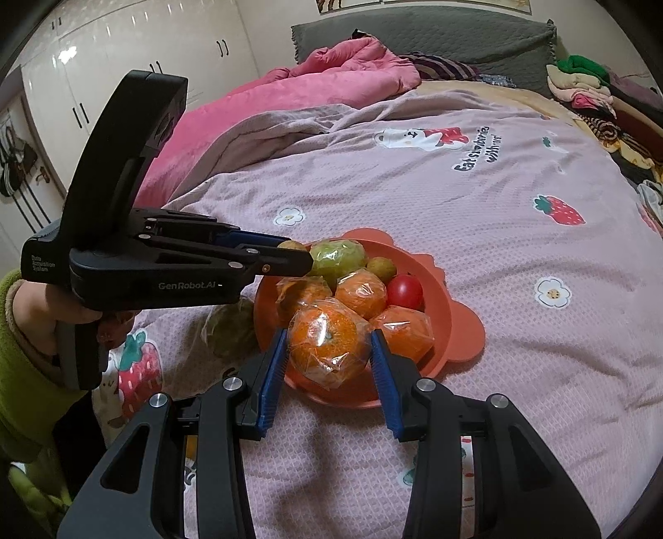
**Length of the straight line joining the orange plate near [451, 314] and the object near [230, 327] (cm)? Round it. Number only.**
15

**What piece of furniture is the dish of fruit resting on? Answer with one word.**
Bed

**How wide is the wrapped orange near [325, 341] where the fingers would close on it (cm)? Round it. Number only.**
4

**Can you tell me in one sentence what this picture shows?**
A gripper's jaws are around a plastic-wrapped orange at a reddish-orange dish of fruit on a bed, while a hand holds another black gripper at the left.

